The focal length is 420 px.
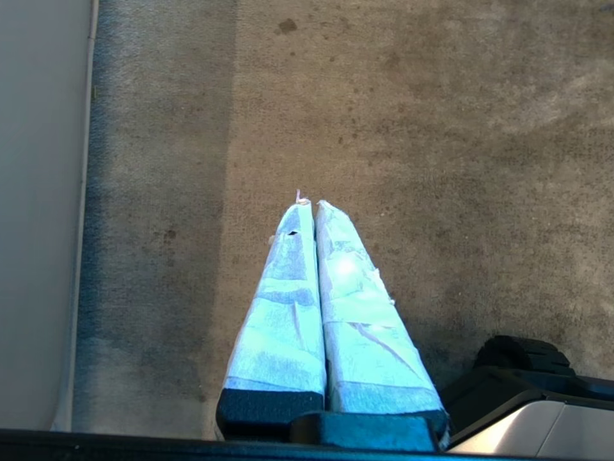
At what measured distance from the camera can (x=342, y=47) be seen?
58.9cm

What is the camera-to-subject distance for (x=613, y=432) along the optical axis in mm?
368

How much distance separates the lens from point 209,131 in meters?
0.574

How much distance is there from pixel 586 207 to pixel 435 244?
0.226 metres

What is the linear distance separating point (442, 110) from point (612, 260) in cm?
33.1

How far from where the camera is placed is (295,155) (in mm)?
588

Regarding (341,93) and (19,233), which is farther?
(341,93)

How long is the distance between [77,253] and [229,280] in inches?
8.73

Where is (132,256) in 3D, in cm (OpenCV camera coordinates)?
(-24.7, 3.7, 56.7)

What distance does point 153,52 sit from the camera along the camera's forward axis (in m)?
0.562

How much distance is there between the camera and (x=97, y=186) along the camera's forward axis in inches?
21.93

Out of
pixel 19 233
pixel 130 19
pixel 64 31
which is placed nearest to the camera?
pixel 19 233

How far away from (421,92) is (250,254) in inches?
13.10

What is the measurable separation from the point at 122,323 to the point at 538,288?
0.602 m

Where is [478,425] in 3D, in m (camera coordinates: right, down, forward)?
(0.147, 0.169, 0.369)

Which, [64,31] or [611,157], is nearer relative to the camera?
[64,31]

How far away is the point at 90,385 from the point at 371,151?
524 millimetres

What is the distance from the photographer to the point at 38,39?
0.937 feet

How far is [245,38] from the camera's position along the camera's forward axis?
575 millimetres

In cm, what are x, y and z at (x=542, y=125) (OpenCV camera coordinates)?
(33.2, -14.8, 62.0)

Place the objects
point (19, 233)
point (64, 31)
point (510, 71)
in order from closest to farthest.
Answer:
point (19, 233)
point (64, 31)
point (510, 71)

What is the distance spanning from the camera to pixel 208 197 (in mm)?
577
